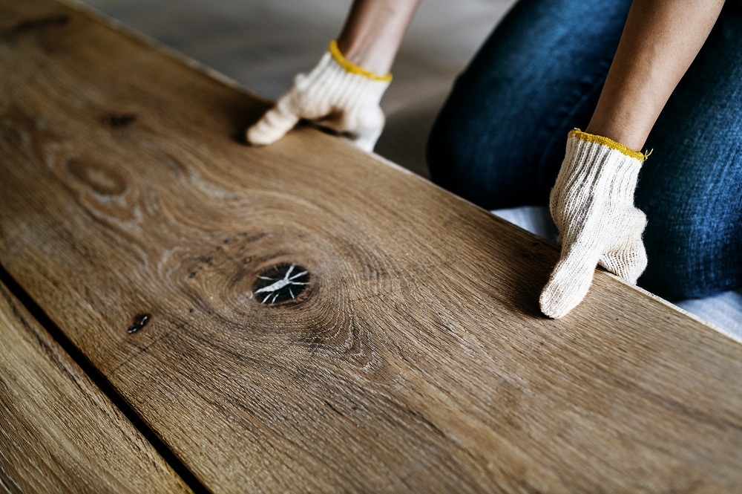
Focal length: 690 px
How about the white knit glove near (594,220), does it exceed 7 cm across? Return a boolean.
true
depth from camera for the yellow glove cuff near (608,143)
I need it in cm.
63.8 cm
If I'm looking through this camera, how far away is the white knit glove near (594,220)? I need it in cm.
63.3 cm
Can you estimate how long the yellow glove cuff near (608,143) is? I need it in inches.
3.0 in
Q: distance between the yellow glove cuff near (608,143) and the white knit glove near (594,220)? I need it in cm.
7.3 cm
